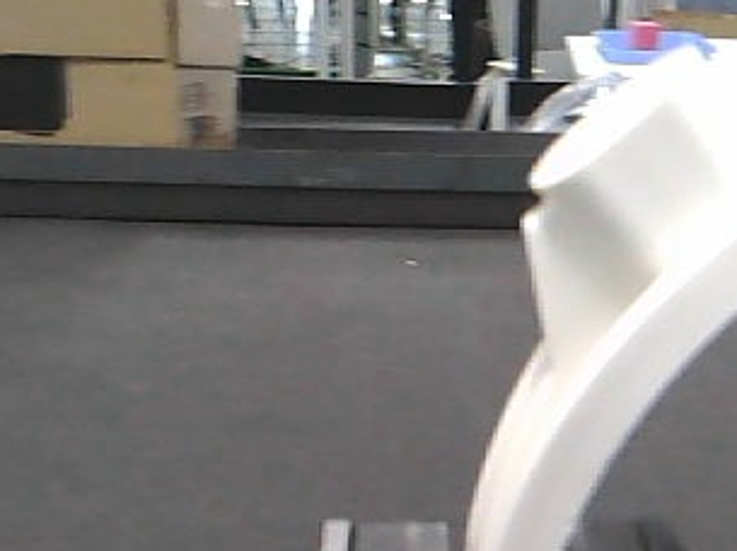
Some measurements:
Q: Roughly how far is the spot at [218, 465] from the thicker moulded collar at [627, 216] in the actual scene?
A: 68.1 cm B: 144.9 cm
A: A
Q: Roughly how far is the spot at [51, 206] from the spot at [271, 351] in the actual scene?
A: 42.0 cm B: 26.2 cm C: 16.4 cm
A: A
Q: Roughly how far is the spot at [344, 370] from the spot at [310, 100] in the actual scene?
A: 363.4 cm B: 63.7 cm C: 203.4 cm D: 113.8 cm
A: D
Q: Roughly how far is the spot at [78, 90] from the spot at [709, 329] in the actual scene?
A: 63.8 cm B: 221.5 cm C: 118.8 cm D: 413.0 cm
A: C
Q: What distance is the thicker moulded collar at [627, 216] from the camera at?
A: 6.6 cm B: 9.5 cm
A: B
